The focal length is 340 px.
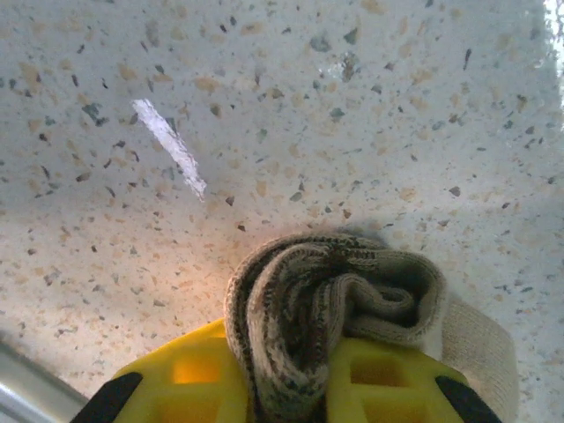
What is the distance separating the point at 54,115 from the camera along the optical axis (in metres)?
0.078

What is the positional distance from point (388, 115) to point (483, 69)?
20 millimetres

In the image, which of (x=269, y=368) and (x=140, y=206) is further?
(x=140, y=206)

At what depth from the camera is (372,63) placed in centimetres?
7.0

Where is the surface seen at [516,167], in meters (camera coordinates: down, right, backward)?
(-0.010, 0.055, -0.080)

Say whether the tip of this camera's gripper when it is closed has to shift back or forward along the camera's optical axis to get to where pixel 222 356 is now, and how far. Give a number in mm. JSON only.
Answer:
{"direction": "back", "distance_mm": 23}

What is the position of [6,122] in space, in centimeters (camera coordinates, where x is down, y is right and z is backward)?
(-2.1, -6.5, -8.0)

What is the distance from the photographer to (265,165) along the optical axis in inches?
3.25

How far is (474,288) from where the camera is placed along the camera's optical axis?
99mm

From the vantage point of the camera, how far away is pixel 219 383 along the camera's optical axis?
6.0 centimetres

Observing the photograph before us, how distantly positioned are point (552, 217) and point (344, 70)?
2.59 inches

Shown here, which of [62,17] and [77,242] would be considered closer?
[62,17]

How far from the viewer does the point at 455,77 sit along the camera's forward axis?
0.232 ft

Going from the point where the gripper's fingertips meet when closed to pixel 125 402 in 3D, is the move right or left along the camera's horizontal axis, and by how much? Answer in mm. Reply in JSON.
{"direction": "left", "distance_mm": 27}

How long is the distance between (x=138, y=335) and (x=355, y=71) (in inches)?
4.15

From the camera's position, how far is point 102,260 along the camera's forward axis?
0.100m

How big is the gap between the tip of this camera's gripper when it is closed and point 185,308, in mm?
35

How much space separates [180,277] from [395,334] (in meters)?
0.061

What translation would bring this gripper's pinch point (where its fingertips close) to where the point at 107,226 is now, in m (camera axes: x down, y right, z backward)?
(-0.030, -0.049, 0.000)

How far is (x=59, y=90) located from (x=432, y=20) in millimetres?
80

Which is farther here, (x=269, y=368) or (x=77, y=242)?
(x=77, y=242)

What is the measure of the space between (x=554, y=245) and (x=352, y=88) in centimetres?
7.0

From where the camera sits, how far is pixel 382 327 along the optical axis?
0.081 meters

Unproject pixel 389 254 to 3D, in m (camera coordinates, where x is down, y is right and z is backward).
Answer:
(0.011, 0.028, -0.089)

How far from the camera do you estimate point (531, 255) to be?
0.303ft
